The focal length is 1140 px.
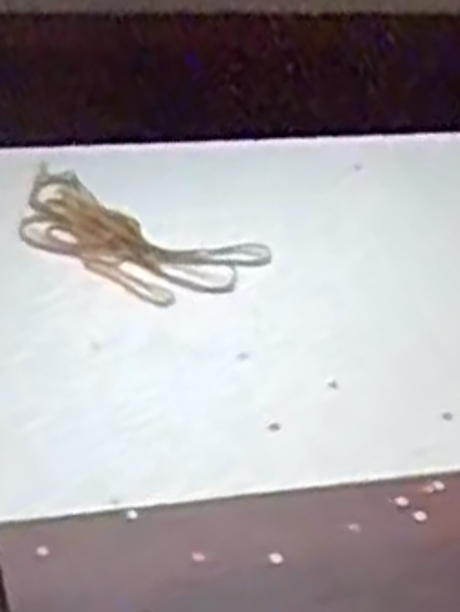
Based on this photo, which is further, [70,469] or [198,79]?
[198,79]

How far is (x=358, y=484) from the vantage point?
532mm

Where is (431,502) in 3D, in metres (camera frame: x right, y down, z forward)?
(0.091, 0.090, 0.526)

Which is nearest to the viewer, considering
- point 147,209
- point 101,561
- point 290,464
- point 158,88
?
point 101,561

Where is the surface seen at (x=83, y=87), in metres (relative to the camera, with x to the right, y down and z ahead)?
(-0.131, -0.194, 1.019)

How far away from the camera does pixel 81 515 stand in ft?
1.583

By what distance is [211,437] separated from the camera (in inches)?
20.89

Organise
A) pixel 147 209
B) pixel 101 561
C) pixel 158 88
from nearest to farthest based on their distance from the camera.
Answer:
1. pixel 101 561
2. pixel 147 209
3. pixel 158 88

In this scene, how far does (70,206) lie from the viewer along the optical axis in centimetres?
66.2

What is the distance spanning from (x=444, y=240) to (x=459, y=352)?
10.4 centimetres

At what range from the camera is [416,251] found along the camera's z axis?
675mm

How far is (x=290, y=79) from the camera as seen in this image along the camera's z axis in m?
1.137

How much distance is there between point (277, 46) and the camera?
1110 millimetres

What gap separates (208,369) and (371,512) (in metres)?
0.110

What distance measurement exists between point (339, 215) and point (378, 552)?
262mm

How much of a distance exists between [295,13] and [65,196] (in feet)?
1.629

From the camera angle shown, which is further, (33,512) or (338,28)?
(338,28)

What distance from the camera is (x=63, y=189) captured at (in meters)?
0.672

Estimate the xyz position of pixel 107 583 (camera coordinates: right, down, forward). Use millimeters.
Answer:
(-49, 112, 455)

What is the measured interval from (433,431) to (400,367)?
44 mm

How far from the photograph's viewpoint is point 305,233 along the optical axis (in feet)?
2.250

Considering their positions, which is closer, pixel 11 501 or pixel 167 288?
pixel 11 501

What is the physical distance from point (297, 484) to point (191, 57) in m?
0.641
